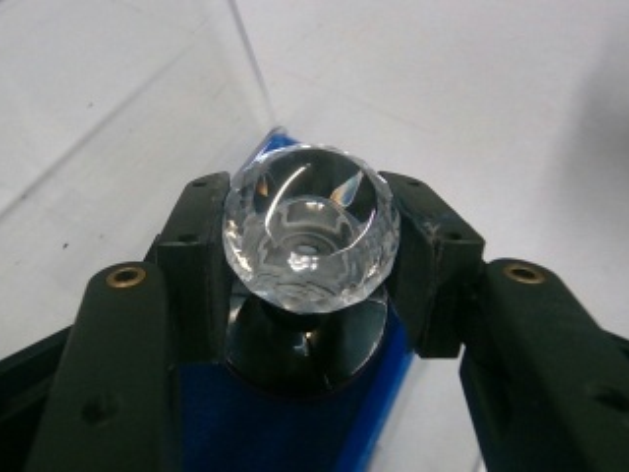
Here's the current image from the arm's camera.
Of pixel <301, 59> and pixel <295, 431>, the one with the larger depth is pixel <301, 59>.
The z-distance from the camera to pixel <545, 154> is 0.208 m.
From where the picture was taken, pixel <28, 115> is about 0.182 m away.
